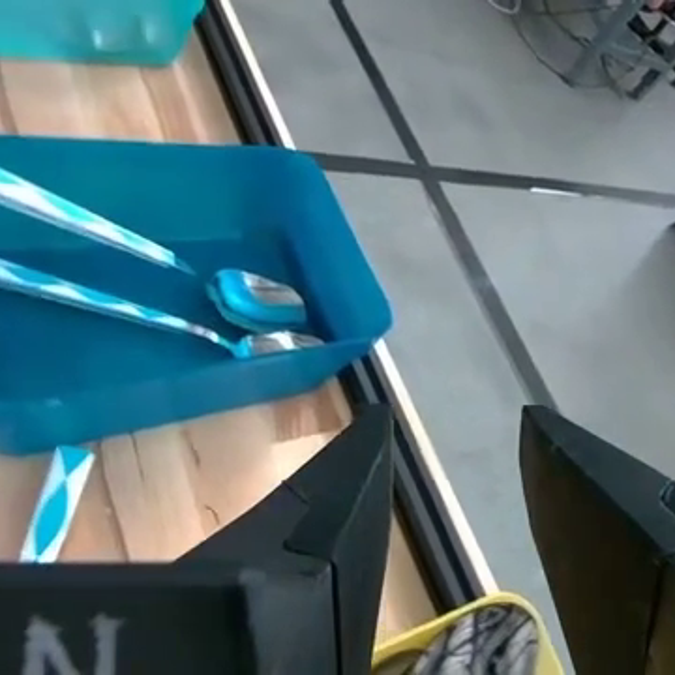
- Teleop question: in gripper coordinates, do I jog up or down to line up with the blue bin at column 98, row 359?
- It's down.
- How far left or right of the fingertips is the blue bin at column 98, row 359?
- Roughly 16.2 cm to the left.
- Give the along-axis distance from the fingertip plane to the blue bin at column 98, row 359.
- 17.4 cm.
